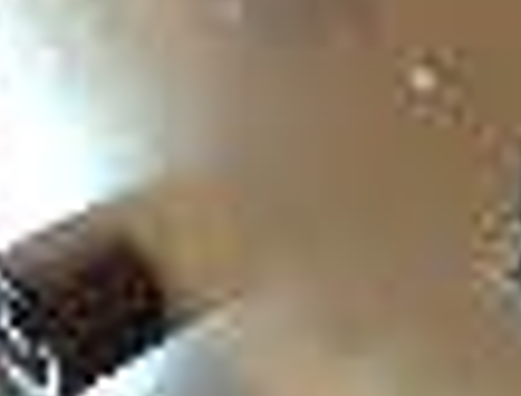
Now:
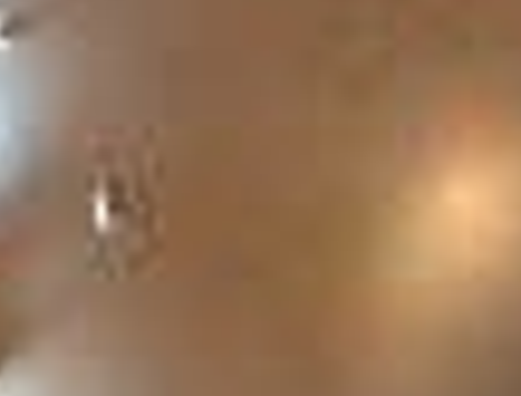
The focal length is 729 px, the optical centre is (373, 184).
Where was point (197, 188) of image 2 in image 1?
[507, 42]
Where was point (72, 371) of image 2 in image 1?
[347, 229]
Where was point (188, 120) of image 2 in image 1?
out of view
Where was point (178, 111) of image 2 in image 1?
out of view
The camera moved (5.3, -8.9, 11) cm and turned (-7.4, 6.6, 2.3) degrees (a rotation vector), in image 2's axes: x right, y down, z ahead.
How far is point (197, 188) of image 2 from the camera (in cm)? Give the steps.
Same point in image 1: (507, 42)
Lens distortion: small
With the camera's turn undone = (507, 42) rotated by (7.4, -6.6, -2.3) degrees = (417, -60)
Shift in y = -60 − 188 = -248 px
Pixels from centre = -60 − 184 = -244 px
Depth = (focal length × move down − pixels from centre × move ahead) / shift = (729 × (-8.9) − (-244) × 11) / (-248) = (-6488.1 − (-2684)) / (-248) = -3804.1 / (-248) = 15.3 cm
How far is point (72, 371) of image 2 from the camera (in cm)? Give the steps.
Same point in image 1: (347, 229)
Lens distortion: too large to triangulate
Depth ≈ 24.3 cm
